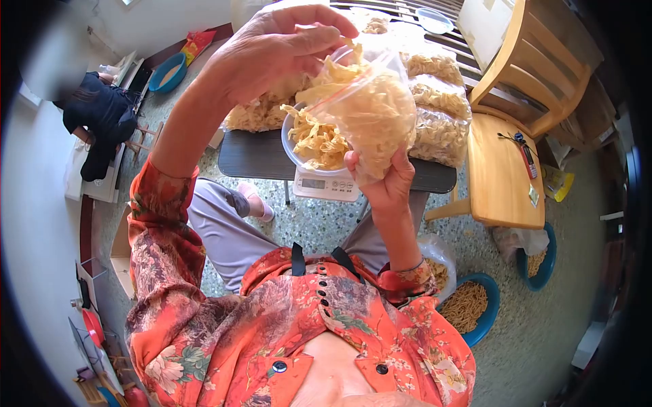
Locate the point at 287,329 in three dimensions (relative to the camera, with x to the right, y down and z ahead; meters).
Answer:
(-0.041, 0.148, 0.202)

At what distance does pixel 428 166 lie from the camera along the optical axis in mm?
448

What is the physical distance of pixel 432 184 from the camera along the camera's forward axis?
444 mm

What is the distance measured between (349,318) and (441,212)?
2.314 feet

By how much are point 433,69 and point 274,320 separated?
54.1 cm

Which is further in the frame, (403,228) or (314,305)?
(403,228)

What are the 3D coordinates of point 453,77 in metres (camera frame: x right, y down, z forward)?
(0.292, -0.273, 0.340)

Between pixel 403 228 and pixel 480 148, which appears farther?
pixel 480 148

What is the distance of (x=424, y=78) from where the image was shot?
340 millimetres

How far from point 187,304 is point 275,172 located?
35.3 cm

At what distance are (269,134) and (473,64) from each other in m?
0.911

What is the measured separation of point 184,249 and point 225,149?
0.317 metres

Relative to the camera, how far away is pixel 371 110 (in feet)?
0.548

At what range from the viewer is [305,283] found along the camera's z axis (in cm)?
32.8

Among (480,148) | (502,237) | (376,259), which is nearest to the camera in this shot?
(376,259)

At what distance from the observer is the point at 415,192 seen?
17.92 inches

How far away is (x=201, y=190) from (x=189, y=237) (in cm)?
28.8

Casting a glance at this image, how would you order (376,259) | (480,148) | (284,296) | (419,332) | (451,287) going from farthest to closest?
(451,287)
(480,148)
(376,259)
(284,296)
(419,332)

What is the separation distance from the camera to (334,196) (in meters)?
0.430

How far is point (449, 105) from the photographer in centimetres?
33.7

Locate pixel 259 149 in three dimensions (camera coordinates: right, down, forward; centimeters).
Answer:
(-15.3, -11.8, 47.6)

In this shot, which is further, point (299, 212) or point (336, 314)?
point (299, 212)

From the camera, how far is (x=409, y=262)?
324mm
